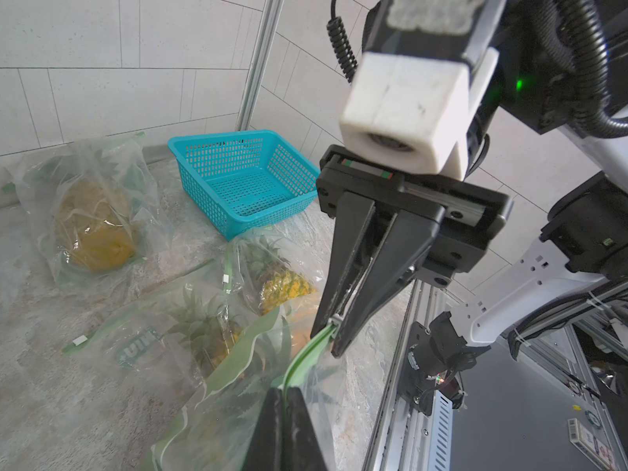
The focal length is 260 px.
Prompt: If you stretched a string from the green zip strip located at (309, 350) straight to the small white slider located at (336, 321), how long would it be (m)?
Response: That's roughly 0.029 meters.

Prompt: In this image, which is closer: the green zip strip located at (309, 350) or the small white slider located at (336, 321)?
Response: the green zip strip

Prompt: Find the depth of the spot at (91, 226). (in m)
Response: About 0.326 meters.

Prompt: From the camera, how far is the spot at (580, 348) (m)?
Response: Maybe 0.953 meters.

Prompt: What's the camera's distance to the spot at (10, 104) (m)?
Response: Looks like 0.353 meters.

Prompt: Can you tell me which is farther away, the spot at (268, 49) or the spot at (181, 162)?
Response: The spot at (268, 49) lies farther out.

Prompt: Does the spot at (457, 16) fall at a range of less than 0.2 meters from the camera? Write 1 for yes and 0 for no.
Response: 1

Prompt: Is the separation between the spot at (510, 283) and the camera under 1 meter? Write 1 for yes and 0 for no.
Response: 1

